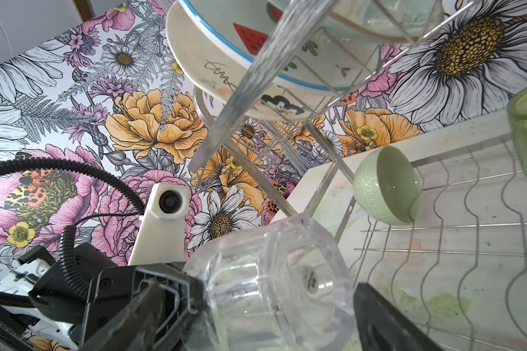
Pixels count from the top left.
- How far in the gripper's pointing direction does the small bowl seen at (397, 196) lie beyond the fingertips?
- 0.229 m
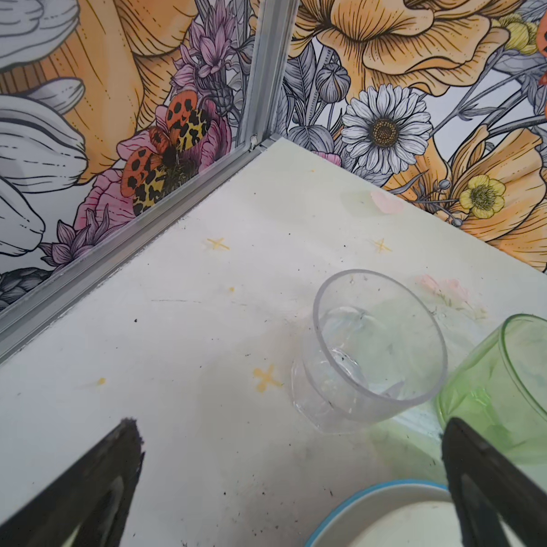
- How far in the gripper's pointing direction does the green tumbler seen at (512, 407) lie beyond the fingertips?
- 0.067 m
